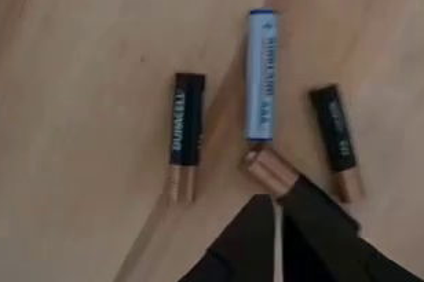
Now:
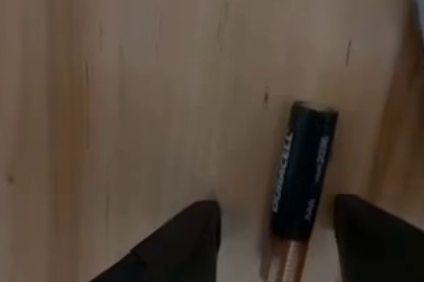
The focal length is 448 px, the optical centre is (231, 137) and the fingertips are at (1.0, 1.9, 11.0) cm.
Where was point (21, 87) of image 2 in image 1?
out of view
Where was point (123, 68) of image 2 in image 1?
[51, 13]
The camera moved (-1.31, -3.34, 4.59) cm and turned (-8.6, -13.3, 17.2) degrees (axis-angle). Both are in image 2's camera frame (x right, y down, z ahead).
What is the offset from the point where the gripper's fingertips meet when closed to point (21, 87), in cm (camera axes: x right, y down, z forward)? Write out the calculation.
Match in image 1: out of view, so can't triangulate
Depth by eye ≈ 9.7 cm
Right of the camera = (x − centre x) × depth ÷ focal length = (21 − 231) × 9.7 ÷ 448 = -4.5 cm
Down from the camera = (y − centre y) × depth ÷ focal length = (87 − 137) × 9.7 ÷ 448 = -1.1 cm
Offset = (right, down, depth) − fingertips = (-4.5, -1.1, 9.7) − (1.0, 1.9, 11.0) = (-5.5, -3.0, -1.3) cm
Is that point where the fingertips would close? no
